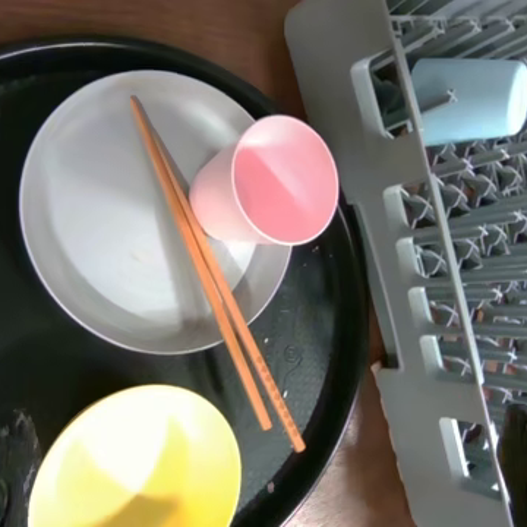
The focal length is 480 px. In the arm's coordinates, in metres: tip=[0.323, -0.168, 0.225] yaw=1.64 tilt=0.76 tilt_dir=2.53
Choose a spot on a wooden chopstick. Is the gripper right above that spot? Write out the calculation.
Wooden chopstick: pixel (169, 177)
Going straight down, the gripper lands at: (74, 351)
Gap right in the image ≈ 0.052 m
Gap up in the image ≈ 0.117 m
Image right, in the arm's axes = (cos(yaw), sin(yaw)) = (cos(1.64), sin(1.64)) = (-0.069, 0.998)
Image up, in the arm's axes = (-sin(yaw), cos(yaw)) = (-0.998, -0.069)
Move = gap right × image right + gap up × image up = 0.052 × (-0.069, 0.998) + 0.117 × (-0.998, -0.069) = (-0.120, 0.044) m
Goal = tip + move = (0.323, -0.168) + (-0.120, 0.044) = (0.203, -0.124) m
Distance to move = √((-0.120)² + 0.044²) = 0.128 m
Lined up (within 0.02 m)? 0.128 ≥ 0.02, so no
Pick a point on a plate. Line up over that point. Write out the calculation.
Plate: pixel (110, 258)
Going straight down, the gripper lands at: (74, 351)
Gap right in the image ≈ 0.019 m
Gap up in the image ≈ 0.060 m
Image right, in the arm's axes = (cos(yaw), sin(yaw)) = (cos(1.64), sin(1.64)) = (-0.069, 0.998)
Image up, in the arm's axes = (-sin(yaw), cos(yaw)) = (-0.998, -0.069)
Move = gap right × image right + gap up × image up = 0.019 × (-0.069, 0.998) + 0.060 × (-0.998, -0.069) = (-0.061, 0.015) m
Goal = tip + move = (0.323, -0.168) + (-0.061, 0.015) = (0.262, -0.153) m
Distance to move = √((-0.061)² + 0.015²) = 0.063 m
Lined up already (within 0.02 m)? 0.063 ≥ 0.02, so no
